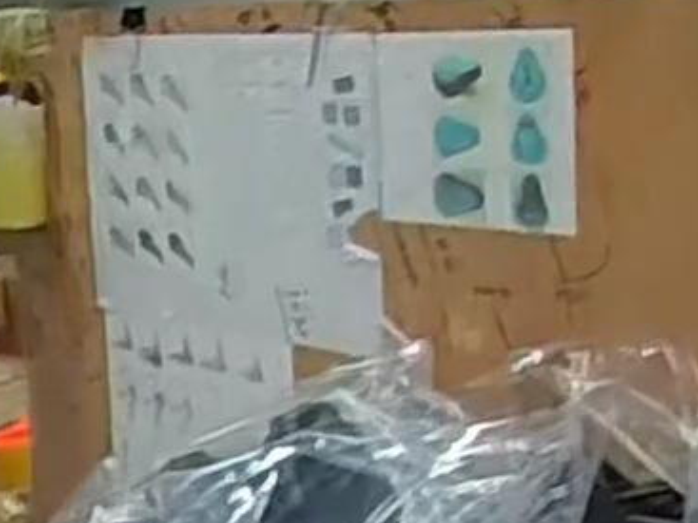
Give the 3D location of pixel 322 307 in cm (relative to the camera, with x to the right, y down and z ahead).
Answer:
(-2.4, 4.2, 134.5)

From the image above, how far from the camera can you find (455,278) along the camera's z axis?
1.249m

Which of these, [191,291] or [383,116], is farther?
[191,291]

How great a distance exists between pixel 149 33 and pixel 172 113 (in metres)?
0.080

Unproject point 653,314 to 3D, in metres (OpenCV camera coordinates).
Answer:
(0.242, 0.042, 1.168)

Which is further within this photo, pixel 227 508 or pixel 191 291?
pixel 191 291

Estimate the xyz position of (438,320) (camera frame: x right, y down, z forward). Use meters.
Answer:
(0.078, 0.051, 1.274)

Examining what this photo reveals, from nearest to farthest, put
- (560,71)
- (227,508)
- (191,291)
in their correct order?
(227,508) → (560,71) → (191,291)

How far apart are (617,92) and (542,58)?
0.218ft

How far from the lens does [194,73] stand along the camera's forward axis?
4.533 ft

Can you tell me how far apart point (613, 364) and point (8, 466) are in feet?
3.223

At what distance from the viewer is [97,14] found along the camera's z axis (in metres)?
1.489

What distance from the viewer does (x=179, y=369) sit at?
1.515 metres

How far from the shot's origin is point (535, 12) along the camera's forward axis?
3.681ft

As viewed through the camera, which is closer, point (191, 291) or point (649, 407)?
point (649, 407)

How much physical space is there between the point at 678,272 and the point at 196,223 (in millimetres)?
505

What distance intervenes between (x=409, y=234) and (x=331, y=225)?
0.285 ft

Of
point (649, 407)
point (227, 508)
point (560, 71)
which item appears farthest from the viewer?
point (560, 71)

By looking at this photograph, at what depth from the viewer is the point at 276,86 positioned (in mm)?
1315

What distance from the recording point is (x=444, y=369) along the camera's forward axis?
1286 millimetres

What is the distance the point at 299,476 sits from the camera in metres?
0.825

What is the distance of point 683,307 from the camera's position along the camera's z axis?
116.7 centimetres

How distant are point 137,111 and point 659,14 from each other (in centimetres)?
58.2
